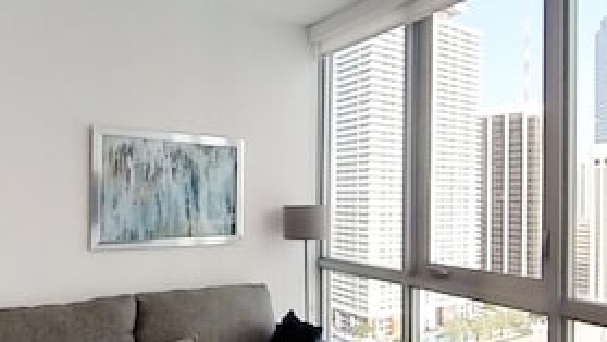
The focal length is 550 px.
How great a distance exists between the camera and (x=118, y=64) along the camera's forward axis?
10.6ft

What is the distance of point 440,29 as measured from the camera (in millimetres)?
3326

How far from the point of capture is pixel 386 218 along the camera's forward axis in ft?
11.6

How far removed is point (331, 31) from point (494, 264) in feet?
6.22

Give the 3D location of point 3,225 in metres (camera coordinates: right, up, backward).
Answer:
(-1.55, -0.29, -2.78)

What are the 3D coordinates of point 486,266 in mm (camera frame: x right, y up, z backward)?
(941, -509, -2826)

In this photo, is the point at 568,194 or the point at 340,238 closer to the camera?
the point at 568,194

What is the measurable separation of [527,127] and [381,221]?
3.72ft

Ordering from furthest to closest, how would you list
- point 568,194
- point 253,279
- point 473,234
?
point 253,279 > point 473,234 > point 568,194

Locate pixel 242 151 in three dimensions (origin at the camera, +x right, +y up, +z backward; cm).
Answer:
(-40, 10, -363)

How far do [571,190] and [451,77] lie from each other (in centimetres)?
102

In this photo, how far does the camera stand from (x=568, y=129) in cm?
253

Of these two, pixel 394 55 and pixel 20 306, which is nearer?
pixel 20 306

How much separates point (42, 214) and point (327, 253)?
193cm

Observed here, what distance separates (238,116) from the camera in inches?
144

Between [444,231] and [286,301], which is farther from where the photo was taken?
[286,301]

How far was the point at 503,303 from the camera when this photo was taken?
268 cm

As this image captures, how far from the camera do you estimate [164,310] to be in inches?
117

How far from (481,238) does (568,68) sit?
35.3 inches

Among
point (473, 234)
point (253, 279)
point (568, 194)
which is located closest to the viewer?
point (568, 194)

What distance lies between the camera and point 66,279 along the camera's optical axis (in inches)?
115

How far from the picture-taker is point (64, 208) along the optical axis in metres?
2.97

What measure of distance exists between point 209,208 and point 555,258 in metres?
1.99
